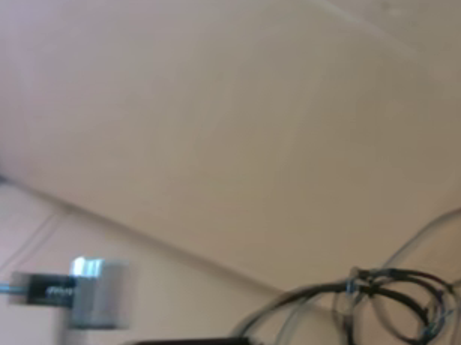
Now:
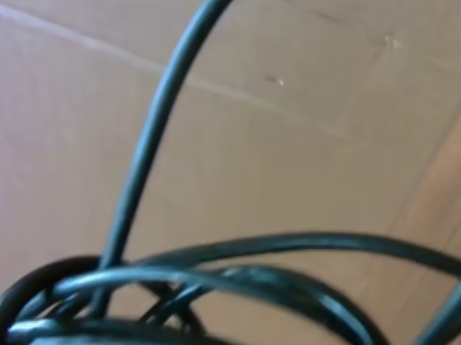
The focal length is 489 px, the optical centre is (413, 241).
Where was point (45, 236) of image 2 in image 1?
[143, 129]
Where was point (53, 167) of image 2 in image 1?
[161, 62]
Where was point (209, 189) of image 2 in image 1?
[303, 109]
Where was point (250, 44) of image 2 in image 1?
out of view
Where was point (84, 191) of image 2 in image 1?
[186, 91]
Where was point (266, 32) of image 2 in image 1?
out of view
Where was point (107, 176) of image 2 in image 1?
[209, 79]
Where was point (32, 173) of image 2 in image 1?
[141, 65]
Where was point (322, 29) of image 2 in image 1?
out of view
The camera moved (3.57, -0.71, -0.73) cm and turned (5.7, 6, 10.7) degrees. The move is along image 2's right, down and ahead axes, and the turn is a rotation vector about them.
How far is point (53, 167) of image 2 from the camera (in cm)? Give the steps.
In image 1: (161, 62)
Lens distortion: too large to triangulate
Depth ≈ 65.5 cm
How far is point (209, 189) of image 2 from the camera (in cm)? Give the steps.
In image 1: (303, 109)
Lens distortion: small
Without the rotation = (303, 109) rotated by (-5.7, -6, -10.7) degrees = (232, 184)
Parallax in x = 232 - 209 = 23 px
Pixels from centre = 232 - 413 = -181 px
Depth = (focal length * move right - pixels from centre * move ahead) / parallax = (489 * 3.57 - (-181) * (-0.73)) / 23 = (1745.73 - 132.13) / 23 = 1613.6 / 23 = 70.2 cm
